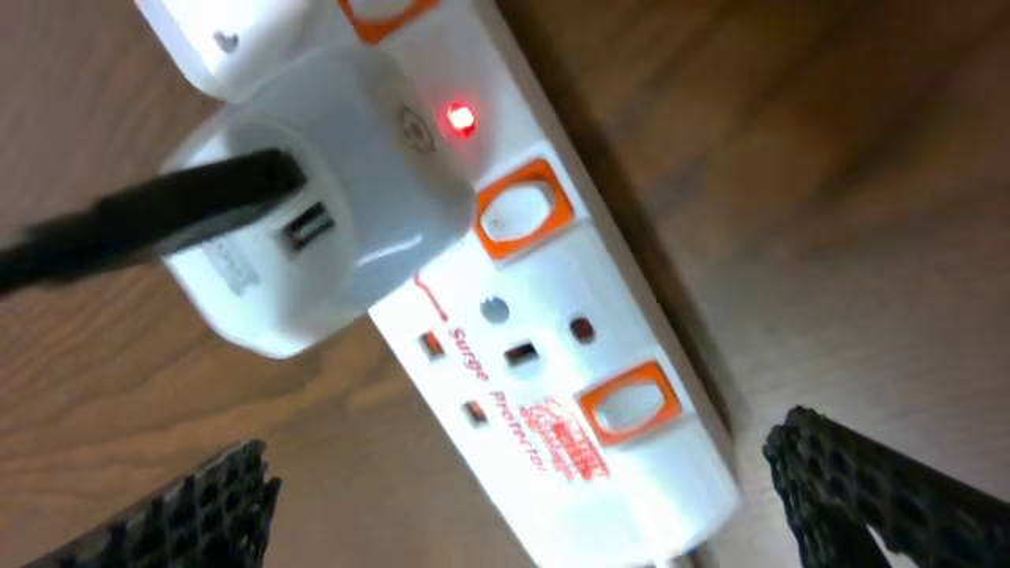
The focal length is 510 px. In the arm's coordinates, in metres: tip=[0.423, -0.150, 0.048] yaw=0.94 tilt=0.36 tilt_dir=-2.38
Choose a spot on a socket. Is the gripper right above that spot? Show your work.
Socket: pixel (537, 316)
Where the gripper would land: (554, 367)
Error right in the image ≈ -0.005 m
Error up in the image ≈ 0.014 m
Image right, in the arm's axes = (cos(yaw), sin(yaw)) = (cos(0.94), sin(0.94)) = (0.590, 0.808)
Image up, in the arm's axes = (-sin(yaw), cos(yaw)) = (-0.808, 0.590)
Move = error right · image right + error up · image up = -0.005 · (0.590, 0.808) + 0.014 · (-0.808, 0.590) = (-0.014, 0.004) m
Goal = tip + move = (0.423, -0.150) + (-0.014, 0.004) = (0.409, -0.146) m
Length of the move = √((-0.014)² + 0.004²) = 0.015 m
Lined up (within 0.02 m)? 0.015 < 0.02, so yes
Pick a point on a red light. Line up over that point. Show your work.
Red light: pixel (460, 117)
Where the gripper would land: (554, 367)
Error right in the image ≈ -0.023 m
Error up in the image ≈ 0.060 m
Image right, in the arm's axes = (cos(yaw), sin(yaw)) = (cos(0.94), sin(0.94)) = (0.590, 0.808)
Image up, in the arm's axes = (-sin(yaw), cos(yaw)) = (-0.808, 0.590)
Move = error right · image right + error up · image up = -0.023 · (0.590, 0.808) + 0.060 · (-0.808, 0.590) = (-0.062, 0.017) m
Goal = tip + move = (0.423, -0.150) + (-0.062, 0.017) = (0.361, -0.133) m
Length of the move = √((-0.062)² + 0.017²) = 0.064 m
Lined up already (within 0.02 m)? 0.064 ≥ 0.02, so no
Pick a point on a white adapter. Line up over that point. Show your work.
White adapter: pixel (308, 221)
Where the gripper would land: (554, 367)
Error right in the image ≈ -0.037 m
Error up in the image ≈ 0.044 m
Image right, in the arm's axes = (cos(yaw), sin(yaw)) = (cos(0.94), sin(0.94)) = (0.590, 0.808)
Image up, in the arm's axes = (-sin(yaw), cos(yaw)) = (-0.808, 0.590)
Move = error right · image right + error up · image up = -0.037 · (0.590, 0.808) + 0.044 · (-0.808, 0.590) = (-0.057, -0.004) m
Goal = tip + move = (0.423, -0.150) + (-0.057, -0.004) = (0.366, -0.154) m
Length of the move = √((-0.057)² + (-0.004)²) = 0.057 m
Lined up already (within 0.02 m)? 0.057 ≥ 0.02, so no
